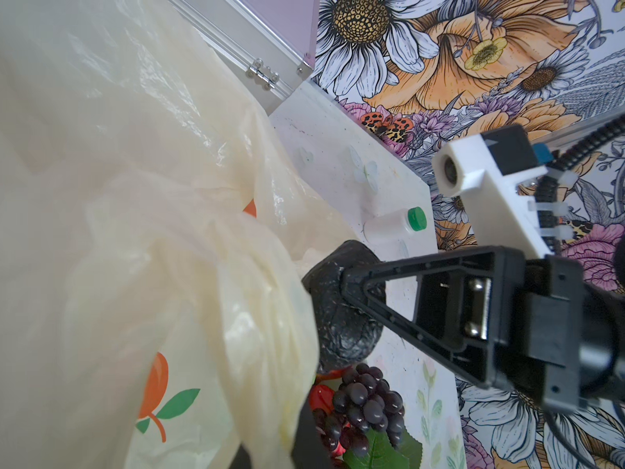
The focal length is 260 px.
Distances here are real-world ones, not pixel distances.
- range the spot at pixel (477, 67) to the spot at pixel (292, 112): 39.1 cm.
- estimated depth of the spot at pixel (571, 336): 13.1 cm.
- distance from camera to the spot at pixel (487, 422): 69.8 cm.
- measured depth of the spot at pixel (423, 121): 69.6 cm.
- estimated depth of the spot at pixel (477, 67): 56.6 cm.
